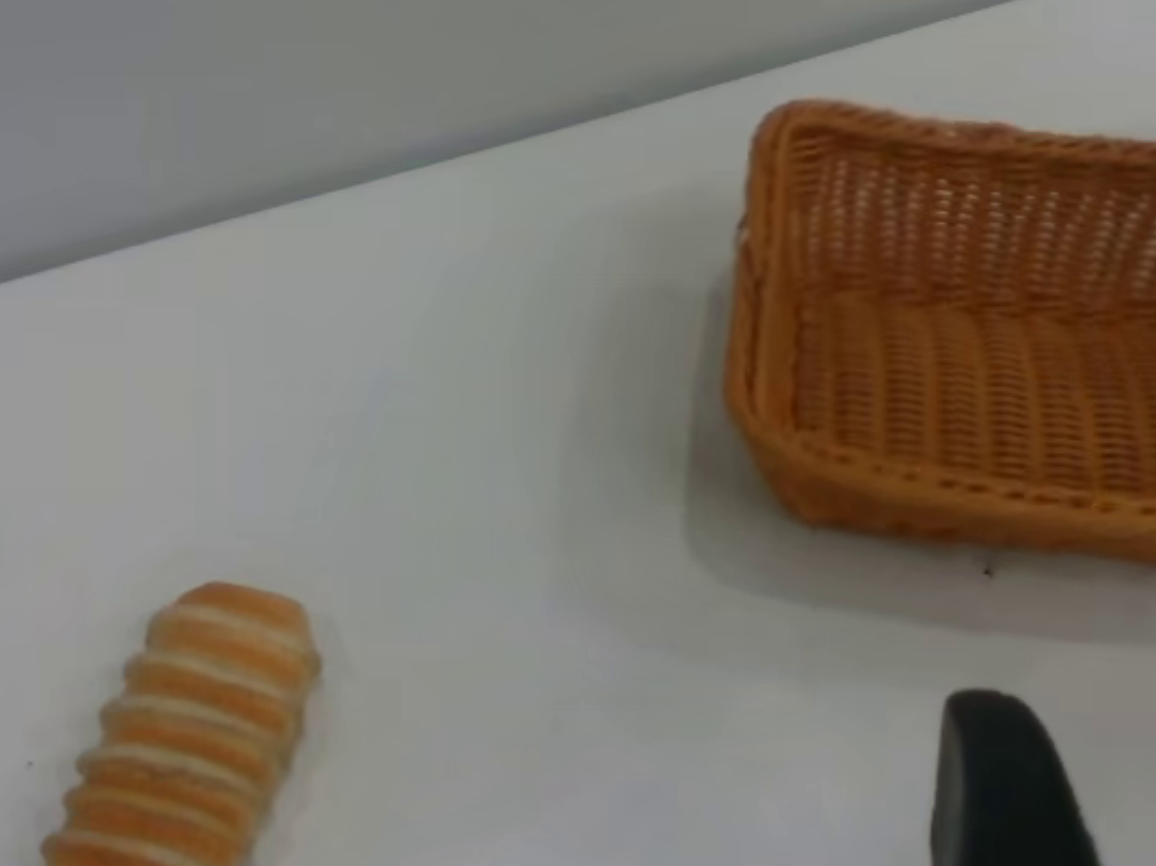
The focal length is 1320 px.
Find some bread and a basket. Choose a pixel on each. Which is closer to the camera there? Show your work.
Bread: at (173, 785), depth ~ 43.5 cm
Basket: at (1003, 506), depth ~ 49.7 cm
Compare the depths: 43.5 < 49.7
Closer: bread
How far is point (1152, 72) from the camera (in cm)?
80.5
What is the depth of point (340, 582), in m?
0.53
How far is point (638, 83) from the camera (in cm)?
74.4
